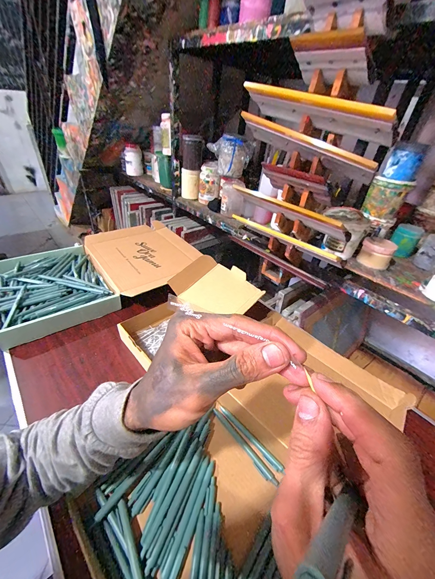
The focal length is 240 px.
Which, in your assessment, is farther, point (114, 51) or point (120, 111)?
point (120, 111)

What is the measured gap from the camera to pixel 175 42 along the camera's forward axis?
0.841 meters

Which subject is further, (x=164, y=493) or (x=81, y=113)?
(x=81, y=113)

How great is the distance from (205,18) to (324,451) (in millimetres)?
1203

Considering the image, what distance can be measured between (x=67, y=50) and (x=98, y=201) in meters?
0.809

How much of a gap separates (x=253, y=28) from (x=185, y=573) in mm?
1119

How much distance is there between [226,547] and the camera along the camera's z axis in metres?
0.307

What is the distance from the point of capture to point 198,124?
3.342 feet

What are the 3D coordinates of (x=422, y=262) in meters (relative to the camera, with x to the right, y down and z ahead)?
(0.678, -0.088, 0.793)

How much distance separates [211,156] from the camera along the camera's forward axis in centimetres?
110.9

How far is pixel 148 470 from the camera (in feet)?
1.166

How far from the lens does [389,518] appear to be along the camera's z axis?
4.08 inches

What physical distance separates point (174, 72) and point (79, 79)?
478 mm

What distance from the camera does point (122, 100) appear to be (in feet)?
3.479

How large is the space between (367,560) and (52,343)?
59.9 cm

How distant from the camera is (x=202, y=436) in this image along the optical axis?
1.309 feet

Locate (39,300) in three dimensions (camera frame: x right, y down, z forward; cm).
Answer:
(-42.1, 2.6, 56.6)

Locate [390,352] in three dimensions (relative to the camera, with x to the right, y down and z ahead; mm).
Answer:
(947, 347, 1312)

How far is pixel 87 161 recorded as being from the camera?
136.5cm

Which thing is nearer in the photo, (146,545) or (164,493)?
(146,545)

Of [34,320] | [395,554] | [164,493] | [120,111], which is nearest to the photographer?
[395,554]

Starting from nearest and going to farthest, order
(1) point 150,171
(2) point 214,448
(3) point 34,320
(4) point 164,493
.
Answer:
1. (4) point 164,493
2. (2) point 214,448
3. (3) point 34,320
4. (1) point 150,171

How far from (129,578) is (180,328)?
12.86 inches
